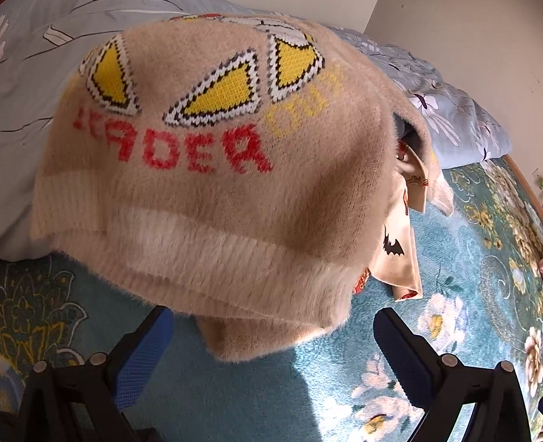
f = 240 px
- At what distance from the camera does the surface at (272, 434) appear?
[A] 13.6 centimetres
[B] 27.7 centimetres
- A
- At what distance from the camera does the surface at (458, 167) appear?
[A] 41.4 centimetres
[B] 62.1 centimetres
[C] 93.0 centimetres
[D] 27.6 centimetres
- A
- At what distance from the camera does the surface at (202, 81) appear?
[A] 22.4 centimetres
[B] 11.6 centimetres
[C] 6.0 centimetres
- B
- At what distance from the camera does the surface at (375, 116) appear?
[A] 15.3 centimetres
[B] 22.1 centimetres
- A
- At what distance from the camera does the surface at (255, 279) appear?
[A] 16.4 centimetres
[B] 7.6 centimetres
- A
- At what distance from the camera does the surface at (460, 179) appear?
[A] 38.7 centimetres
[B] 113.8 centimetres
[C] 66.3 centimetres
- A
